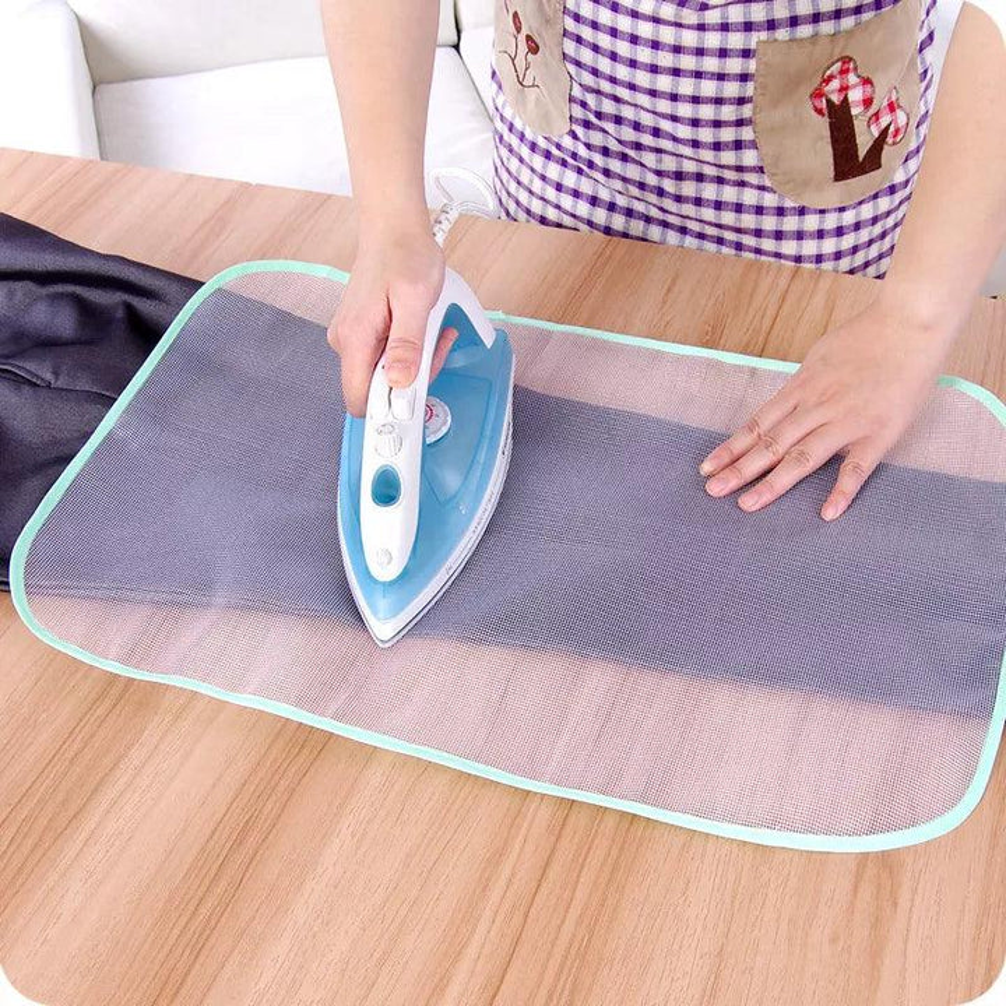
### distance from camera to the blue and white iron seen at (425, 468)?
1.32 m

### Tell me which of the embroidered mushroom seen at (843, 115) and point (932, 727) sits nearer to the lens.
Point (932, 727)

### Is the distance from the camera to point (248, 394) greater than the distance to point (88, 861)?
Yep

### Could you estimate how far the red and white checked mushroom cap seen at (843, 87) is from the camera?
1.47 m

